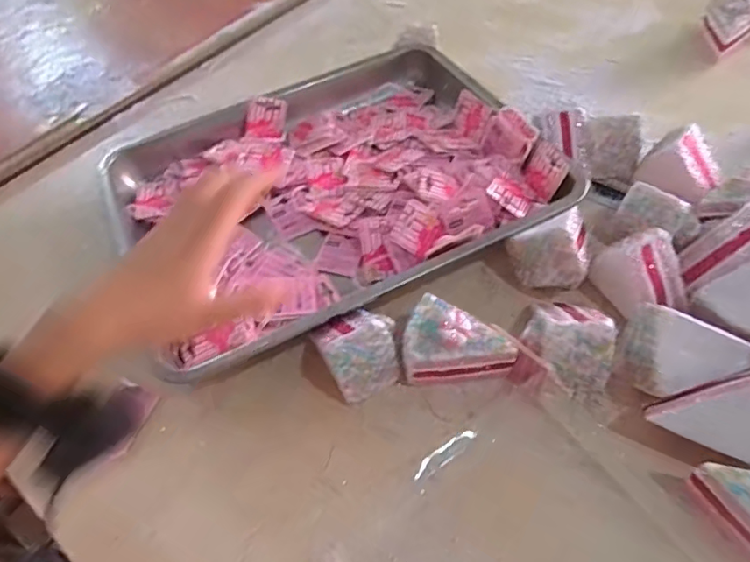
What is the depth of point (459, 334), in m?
0.398
